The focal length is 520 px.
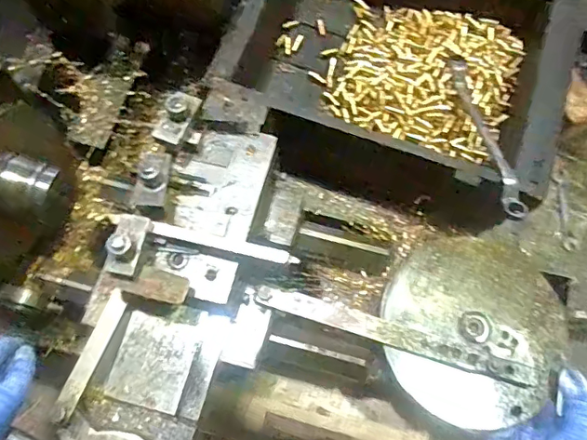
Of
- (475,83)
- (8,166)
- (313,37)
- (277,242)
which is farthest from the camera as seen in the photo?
(313,37)

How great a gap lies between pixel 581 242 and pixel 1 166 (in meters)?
0.710

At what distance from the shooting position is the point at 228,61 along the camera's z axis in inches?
25.55

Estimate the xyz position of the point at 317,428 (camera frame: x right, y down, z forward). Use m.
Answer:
(0.029, 0.251, 0.621)

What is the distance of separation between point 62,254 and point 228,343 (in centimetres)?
22.6

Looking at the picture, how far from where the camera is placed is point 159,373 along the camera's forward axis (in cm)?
48.9

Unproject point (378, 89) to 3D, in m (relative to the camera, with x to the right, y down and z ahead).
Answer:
(0.118, -0.180, 0.726)

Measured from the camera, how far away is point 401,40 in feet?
2.463

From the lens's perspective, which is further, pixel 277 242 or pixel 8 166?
pixel 277 242

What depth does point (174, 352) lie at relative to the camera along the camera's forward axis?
498 mm

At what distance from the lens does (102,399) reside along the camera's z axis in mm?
499

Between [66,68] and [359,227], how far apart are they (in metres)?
0.441

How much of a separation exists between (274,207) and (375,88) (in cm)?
26.7

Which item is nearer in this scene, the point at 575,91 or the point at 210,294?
the point at 210,294

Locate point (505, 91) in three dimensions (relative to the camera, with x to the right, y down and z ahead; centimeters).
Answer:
(29.3, -17.7, 72.3)

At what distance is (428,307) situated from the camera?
53.1 cm

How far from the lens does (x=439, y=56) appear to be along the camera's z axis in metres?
0.718

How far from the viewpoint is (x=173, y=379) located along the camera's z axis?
0.489 meters

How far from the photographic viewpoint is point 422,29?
757 millimetres

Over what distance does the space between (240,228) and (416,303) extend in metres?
0.195

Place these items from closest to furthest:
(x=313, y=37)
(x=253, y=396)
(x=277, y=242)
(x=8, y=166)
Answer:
1. (x=8, y=166)
2. (x=277, y=242)
3. (x=253, y=396)
4. (x=313, y=37)

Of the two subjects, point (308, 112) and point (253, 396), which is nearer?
point (253, 396)

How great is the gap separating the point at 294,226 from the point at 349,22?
0.392 m
